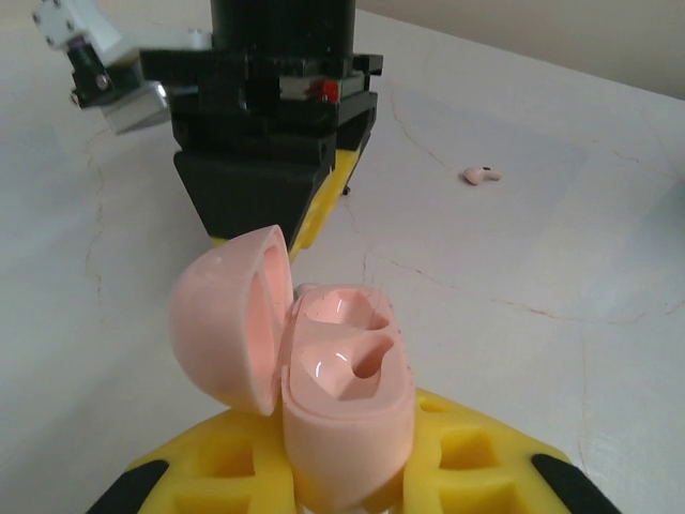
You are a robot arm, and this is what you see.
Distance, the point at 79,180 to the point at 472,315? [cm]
28.2cm
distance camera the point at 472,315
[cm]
24.6cm
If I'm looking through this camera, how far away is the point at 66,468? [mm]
171mm
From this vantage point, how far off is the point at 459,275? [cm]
26.7cm
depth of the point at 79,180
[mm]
296mm
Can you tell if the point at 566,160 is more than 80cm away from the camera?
no
